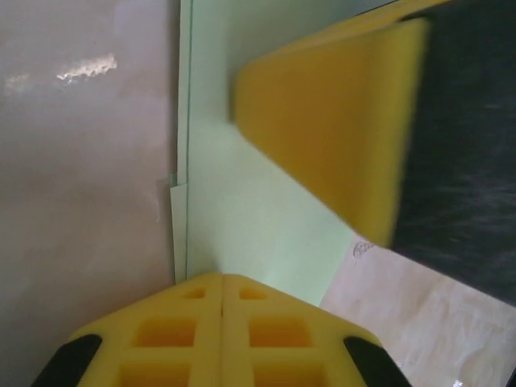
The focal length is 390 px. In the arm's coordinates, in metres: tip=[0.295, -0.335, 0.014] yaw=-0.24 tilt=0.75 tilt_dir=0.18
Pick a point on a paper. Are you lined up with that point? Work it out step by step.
Paper: at (256, 208)
Where the gripper would land if lowered vertically: (216, 290)
Offset right in the image ≈ 0.013 m
Offset up in the image ≈ 0.019 m
Image right, in the arm's axes = (cos(yaw), sin(yaw)) = (cos(-0.24), sin(-0.24)) = (0.971, -0.238)
Image up, in the arm's axes = (-sin(yaw), cos(yaw)) = (0.238, 0.971)
Move = offset right × image right + offset up × image up = 0.013 × (0.971, -0.238) + 0.019 × (0.238, 0.971) = (0.017, 0.015) m
Target = tip + move = (0.295, -0.335) + (0.017, 0.015) = (0.312, -0.320) m
Length of the move = √(0.017² + 0.015²) = 0.023 m
Lined up (within 0.02 m)? 0.023 ≥ 0.02, so no
